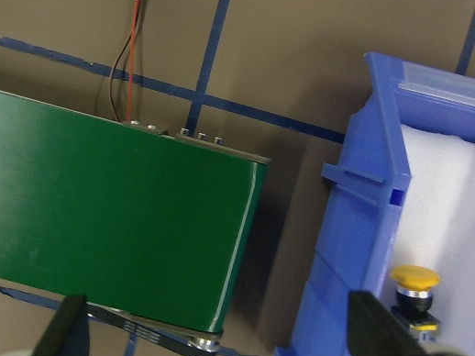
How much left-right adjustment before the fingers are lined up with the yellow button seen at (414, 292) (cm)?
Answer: Right: 18.4 cm
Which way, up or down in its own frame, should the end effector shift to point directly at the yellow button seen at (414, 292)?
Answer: Down
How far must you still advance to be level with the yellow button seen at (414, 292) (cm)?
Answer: Approx. 19.7 cm
